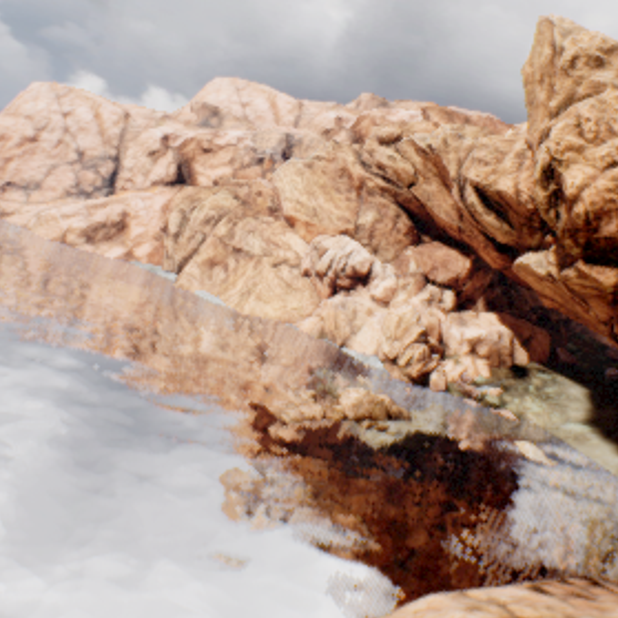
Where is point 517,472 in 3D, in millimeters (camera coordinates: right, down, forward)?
(18113, 13464, 67834)

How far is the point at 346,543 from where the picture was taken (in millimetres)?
45463

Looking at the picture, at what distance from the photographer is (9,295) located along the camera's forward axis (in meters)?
77.0

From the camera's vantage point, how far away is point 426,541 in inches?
1928

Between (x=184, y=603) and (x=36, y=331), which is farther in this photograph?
(x=36, y=331)

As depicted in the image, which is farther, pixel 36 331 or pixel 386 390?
pixel 386 390

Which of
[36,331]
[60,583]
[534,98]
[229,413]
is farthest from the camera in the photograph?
[534,98]

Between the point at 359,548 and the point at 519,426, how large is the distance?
44.0 meters

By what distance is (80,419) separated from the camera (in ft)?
168

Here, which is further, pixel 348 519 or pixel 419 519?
pixel 419 519

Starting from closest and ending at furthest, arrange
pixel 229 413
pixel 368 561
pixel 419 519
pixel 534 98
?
pixel 368 561
pixel 419 519
pixel 229 413
pixel 534 98

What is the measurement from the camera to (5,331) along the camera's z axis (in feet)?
213

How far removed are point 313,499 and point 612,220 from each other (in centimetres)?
3423

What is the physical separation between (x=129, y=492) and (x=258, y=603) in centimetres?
1070

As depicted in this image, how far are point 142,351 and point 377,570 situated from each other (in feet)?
117

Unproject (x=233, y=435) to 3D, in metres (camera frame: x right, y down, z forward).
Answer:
(-5.90, 8.90, 56.85)

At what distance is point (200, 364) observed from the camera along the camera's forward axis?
72.4 meters

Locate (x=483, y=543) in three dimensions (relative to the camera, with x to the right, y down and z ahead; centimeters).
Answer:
(1125, 1454, 5127)

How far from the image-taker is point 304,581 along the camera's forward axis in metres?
40.2

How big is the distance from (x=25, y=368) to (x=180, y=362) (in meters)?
16.8

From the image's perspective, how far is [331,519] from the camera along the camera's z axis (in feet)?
157

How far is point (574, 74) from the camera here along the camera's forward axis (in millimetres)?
67703

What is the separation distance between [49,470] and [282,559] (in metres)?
14.1
